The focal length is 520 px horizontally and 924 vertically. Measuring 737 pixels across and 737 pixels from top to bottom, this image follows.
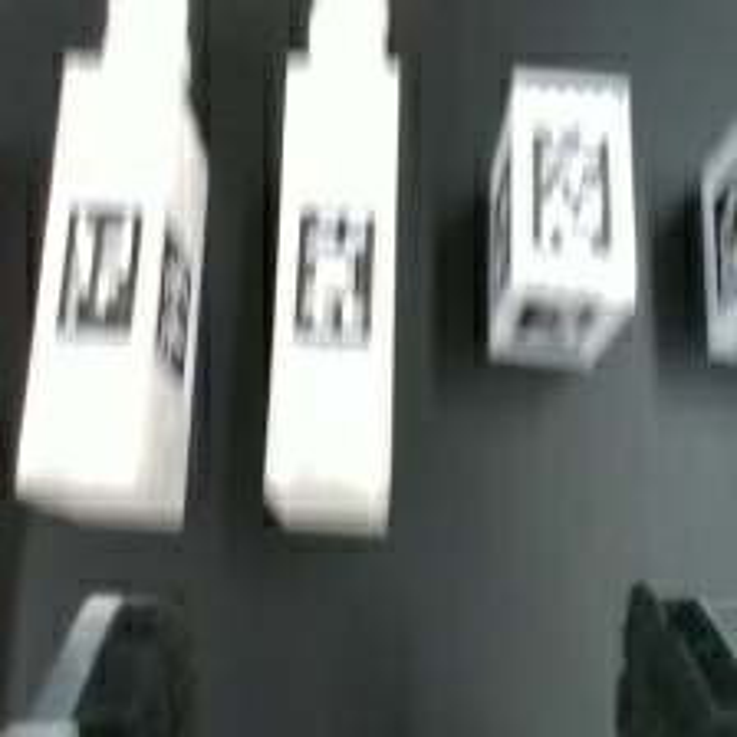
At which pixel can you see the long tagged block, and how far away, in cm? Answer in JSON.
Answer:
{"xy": [337, 281], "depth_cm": 13.5}

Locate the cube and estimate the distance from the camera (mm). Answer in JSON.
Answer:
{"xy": [560, 215], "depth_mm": 137}

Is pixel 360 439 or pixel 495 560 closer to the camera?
pixel 360 439

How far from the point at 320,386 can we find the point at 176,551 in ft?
0.19

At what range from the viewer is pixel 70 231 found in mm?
137

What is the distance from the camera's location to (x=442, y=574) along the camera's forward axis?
0.491 feet

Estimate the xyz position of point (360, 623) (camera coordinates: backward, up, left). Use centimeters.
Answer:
(-14.8, -4.2, 0.4)

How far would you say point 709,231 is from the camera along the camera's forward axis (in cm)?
16.4

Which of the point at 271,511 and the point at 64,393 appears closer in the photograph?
the point at 64,393

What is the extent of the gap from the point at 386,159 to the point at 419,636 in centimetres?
7.5

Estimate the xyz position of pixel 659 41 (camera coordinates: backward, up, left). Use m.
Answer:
(-0.178, 0.062, -0.098)

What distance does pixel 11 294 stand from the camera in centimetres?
16.7

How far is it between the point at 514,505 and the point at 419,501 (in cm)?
2.8

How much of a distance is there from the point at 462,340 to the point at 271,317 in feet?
0.20

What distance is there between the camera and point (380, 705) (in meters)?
0.14

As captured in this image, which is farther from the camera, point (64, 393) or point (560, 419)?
point (560, 419)

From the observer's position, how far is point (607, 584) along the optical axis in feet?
0.48

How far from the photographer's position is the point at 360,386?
0.426ft

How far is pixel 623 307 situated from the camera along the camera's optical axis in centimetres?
13.5
